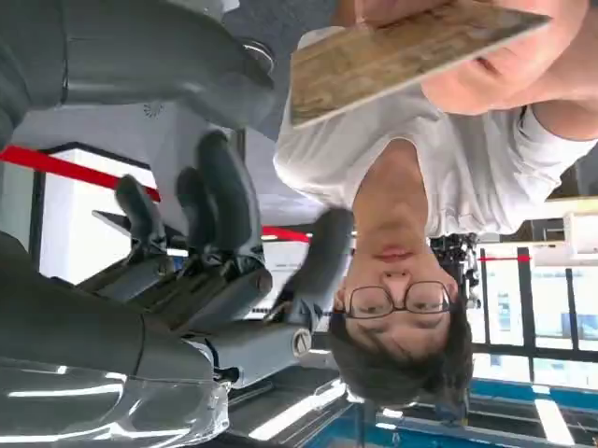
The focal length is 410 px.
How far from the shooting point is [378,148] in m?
0.573

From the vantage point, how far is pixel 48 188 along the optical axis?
126.57 inches

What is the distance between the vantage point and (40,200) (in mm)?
3182

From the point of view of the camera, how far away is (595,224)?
7.385ft

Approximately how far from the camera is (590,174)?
217.6cm

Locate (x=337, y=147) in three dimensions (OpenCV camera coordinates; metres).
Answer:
(0.055, -0.112, 0.591)

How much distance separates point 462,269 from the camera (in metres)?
3.884

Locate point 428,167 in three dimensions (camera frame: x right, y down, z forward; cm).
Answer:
(17.7, -7.8, 56.9)

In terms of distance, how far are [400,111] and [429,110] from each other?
0.127 feet

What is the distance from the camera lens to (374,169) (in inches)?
22.59

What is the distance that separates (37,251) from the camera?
3.043m

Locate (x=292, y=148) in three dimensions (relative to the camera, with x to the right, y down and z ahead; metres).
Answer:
(-0.011, -0.114, 0.614)

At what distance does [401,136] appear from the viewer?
0.569 metres
